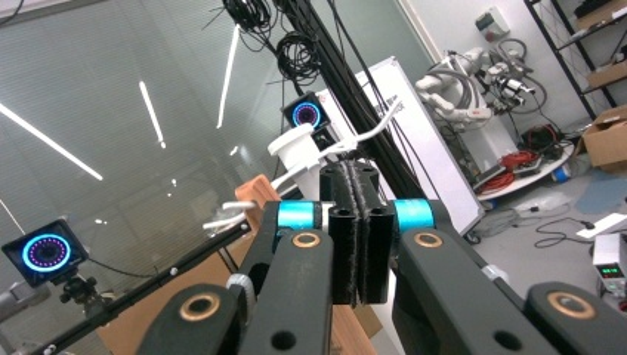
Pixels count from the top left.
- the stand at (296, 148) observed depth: 15.6 centimeters
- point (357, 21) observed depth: 296.6 centimeters
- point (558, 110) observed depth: 264.8 centimeters
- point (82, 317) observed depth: 89.6 centimeters
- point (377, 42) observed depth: 302.1 centimeters
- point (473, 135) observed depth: 265.9 centimeters
